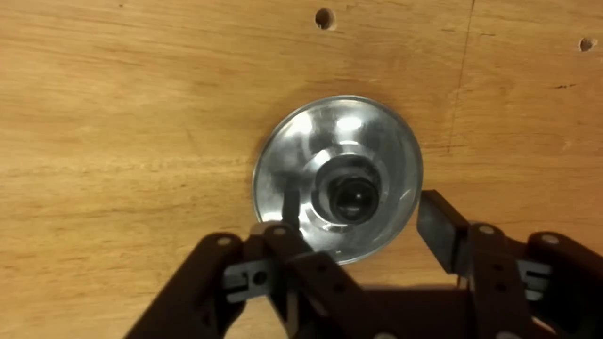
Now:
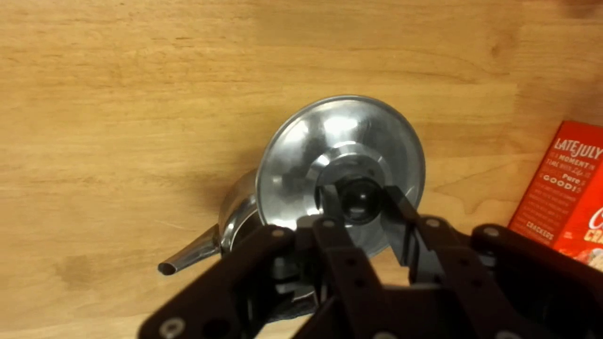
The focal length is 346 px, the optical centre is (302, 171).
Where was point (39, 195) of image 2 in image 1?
out of view
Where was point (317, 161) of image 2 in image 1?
moved
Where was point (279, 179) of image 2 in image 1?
moved
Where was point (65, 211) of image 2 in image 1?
out of view
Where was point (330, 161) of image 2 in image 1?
moved
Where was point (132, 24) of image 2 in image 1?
[191, 212]
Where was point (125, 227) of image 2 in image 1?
out of view
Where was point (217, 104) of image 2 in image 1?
hidden
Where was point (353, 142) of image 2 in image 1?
moved
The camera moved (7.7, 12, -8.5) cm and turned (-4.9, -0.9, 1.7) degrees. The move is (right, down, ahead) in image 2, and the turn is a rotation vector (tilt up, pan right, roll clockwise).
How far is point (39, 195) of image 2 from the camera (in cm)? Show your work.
Same point in image 1: out of view, so can't triangulate
Depth ≈ 29.5 cm
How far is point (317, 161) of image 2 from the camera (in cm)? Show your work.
Same point in image 1: it moved, so can't triangulate
Depth ≈ 17.7 cm
